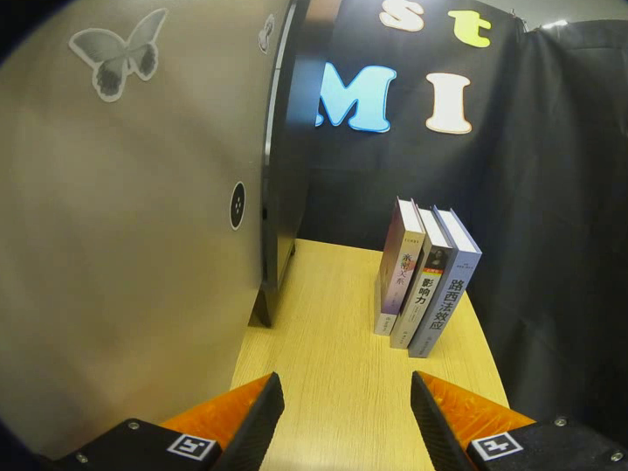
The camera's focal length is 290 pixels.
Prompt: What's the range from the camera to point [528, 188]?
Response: 0.688 m.

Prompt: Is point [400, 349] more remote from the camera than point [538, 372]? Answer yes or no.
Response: No.

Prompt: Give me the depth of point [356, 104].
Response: 0.823 m.

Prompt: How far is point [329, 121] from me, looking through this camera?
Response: 0.835 m.

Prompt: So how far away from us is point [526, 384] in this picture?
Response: 0.559 m.

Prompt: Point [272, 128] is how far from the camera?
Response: 0.290 m.

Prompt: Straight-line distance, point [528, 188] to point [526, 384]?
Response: 0.730 m.

